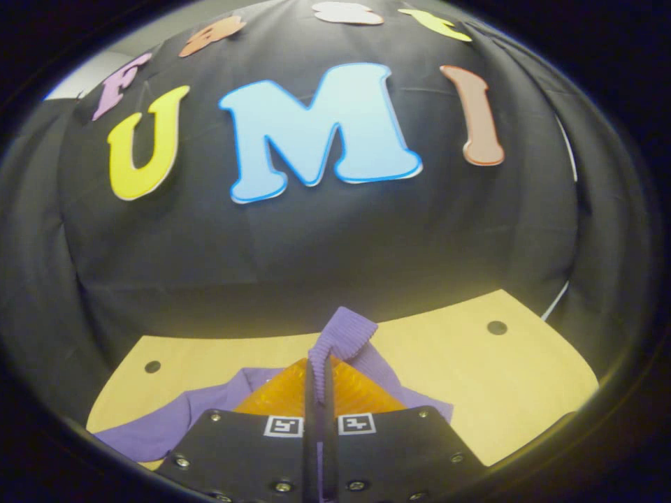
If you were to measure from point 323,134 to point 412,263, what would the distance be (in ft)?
1.099

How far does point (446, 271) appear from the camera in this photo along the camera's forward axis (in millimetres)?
473

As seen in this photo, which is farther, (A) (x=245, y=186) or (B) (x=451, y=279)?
(B) (x=451, y=279)

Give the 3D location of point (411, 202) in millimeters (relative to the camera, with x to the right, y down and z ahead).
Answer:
(145, -104, 400)

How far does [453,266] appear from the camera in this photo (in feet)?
1.543

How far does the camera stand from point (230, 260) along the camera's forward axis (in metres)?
0.434

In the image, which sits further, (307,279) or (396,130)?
(307,279)

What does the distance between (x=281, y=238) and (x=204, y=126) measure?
341 mm

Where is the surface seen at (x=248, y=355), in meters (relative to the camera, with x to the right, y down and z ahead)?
(-0.194, 0.270, 0.432)

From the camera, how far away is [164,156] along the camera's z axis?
36.1 centimetres

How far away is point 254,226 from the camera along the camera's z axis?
0.412 meters

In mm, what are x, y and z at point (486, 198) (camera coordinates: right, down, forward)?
(343, -137, 409)

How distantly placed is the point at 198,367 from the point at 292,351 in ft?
0.766

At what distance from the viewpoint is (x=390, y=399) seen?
83mm

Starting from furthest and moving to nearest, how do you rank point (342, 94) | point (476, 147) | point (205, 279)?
1. point (205, 279)
2. point (476, 147)
3. point (342, 94)

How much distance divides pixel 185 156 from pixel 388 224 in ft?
1.525

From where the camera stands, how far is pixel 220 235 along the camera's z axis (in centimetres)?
41.9

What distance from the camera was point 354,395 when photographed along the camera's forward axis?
8.8 cm

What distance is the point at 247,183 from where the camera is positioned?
38.8 centimetres

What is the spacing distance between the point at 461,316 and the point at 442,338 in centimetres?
10.3

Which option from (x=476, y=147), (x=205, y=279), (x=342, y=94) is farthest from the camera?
(x=205, y=279)

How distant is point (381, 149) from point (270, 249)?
297 millimetres

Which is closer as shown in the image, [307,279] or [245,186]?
[245,186]
